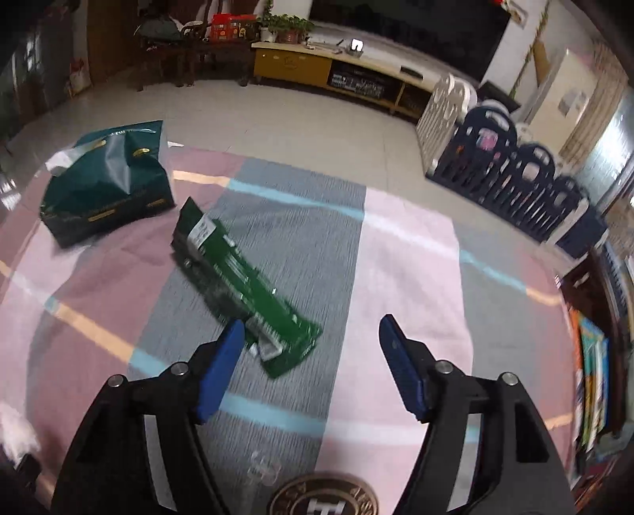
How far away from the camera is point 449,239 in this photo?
10.64 inches

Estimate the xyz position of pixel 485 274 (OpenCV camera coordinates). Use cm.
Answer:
(21.5, 2.2, 25.2)

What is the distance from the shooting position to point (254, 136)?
3.924 ft

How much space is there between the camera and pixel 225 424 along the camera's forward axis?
0.129 m

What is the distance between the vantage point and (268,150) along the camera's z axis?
1141 mm

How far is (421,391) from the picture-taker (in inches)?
2.56

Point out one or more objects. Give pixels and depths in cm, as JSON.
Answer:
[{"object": "TV cabinet", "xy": [317, 67], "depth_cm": 146.2}, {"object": "play fence", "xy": [515, 186], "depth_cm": 103.9}]

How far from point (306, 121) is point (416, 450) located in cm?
161.7

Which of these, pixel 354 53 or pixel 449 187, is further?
pixel 354 53

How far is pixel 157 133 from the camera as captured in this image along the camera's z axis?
18.1 centimetres

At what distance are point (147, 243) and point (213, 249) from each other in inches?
3.42

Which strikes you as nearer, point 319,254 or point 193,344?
point 193,344

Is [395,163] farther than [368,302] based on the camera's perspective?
Yes

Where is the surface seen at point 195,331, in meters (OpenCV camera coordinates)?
(-0.089, 0.056, 0.161)

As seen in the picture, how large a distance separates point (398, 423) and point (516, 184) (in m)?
1.542

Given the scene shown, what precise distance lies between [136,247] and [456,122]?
1.354 m

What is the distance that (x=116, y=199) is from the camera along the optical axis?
0.537ft

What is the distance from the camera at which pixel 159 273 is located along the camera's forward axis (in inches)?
7.00
